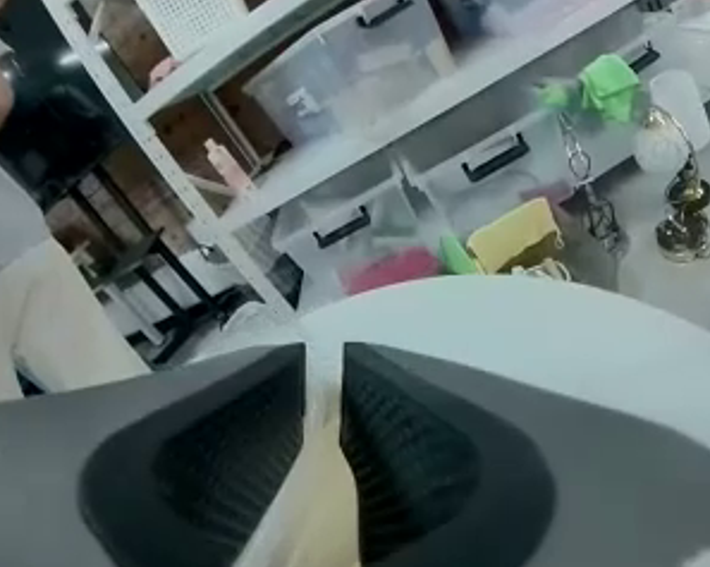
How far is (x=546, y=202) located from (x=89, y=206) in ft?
6.09

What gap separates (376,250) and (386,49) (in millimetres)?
573

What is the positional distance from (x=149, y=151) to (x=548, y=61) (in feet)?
4.26

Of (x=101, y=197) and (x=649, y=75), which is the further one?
(x=101, y=197)

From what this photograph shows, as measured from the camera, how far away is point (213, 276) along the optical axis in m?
1.88

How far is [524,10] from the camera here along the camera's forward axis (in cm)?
72.1

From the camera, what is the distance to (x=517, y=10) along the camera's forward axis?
72.9 cm

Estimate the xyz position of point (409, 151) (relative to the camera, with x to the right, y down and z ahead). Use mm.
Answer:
(176, -397, 1065)

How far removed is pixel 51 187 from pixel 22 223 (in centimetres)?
114.9

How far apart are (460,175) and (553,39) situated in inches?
17.04

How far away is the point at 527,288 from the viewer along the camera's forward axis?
24.2 cm

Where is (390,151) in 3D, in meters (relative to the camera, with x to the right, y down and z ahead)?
(0.111, -0.383, 1.026)

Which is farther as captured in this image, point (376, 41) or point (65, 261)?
point (376, 41)

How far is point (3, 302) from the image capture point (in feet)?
1.27

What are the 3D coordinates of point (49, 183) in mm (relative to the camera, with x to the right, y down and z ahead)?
(-1294, -344, 1200)

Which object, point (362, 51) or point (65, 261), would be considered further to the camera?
point (362, 51)

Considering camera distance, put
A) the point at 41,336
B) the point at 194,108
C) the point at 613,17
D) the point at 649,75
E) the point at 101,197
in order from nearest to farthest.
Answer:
the point at 41,336, the point at 649,75, the point at 613,17, the point at 194,108, the point at 101,197

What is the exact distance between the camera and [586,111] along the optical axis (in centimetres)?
77.9

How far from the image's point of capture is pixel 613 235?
0.89 m

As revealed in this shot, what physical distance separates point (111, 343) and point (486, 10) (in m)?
1.21

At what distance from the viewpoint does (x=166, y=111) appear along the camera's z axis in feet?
4.53

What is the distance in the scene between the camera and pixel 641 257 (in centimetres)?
84.6

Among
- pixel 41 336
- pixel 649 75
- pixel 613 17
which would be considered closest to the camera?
pixel 41 336
